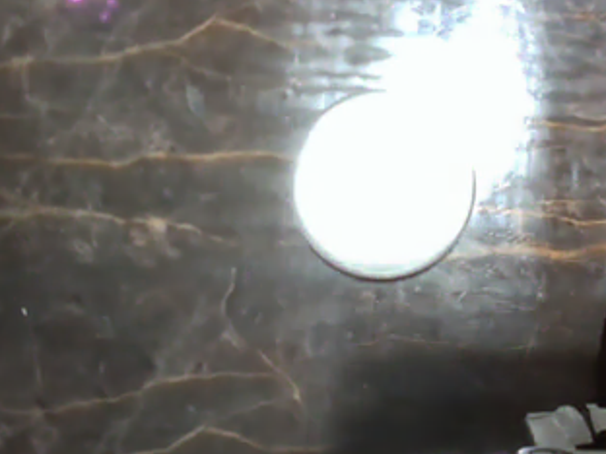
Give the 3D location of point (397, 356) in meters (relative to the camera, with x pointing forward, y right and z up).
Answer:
(0.313, 0.034, -0.046)

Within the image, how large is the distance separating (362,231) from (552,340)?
81 mm

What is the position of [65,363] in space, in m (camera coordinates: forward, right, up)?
(0.328, -0.083, -0.049)

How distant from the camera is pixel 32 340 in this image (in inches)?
12.99

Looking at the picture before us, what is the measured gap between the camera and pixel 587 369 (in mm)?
305

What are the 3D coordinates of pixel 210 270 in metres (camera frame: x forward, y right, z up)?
(0.322, -0.033, -0.016)

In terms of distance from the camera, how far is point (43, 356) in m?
0.329

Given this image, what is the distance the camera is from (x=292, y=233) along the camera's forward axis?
318 millimetres

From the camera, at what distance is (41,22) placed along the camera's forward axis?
330 millimetres

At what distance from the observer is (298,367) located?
318 millimetres

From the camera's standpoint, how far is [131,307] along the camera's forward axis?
12.82 inches

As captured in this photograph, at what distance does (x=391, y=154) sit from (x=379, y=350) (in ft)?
0.238

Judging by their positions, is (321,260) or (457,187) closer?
(457,187)

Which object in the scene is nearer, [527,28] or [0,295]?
[527,28]

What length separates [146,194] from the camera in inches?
12.80

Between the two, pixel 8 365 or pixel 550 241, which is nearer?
pixel 550 241

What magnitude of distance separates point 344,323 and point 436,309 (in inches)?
1.30

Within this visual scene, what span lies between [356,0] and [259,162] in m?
0.067

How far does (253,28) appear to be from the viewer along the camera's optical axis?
12.62 inches

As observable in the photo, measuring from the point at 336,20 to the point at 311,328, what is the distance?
0.111 m
